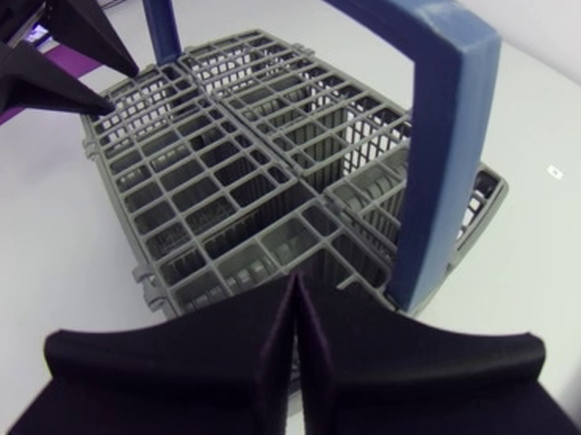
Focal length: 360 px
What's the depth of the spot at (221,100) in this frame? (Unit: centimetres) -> 18.7
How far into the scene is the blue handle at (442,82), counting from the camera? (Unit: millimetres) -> 60
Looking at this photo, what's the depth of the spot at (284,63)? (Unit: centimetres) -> 21.0
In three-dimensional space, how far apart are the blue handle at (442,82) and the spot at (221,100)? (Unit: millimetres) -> 148
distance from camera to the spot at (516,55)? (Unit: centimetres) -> 45.1
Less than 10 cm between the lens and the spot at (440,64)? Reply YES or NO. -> YES
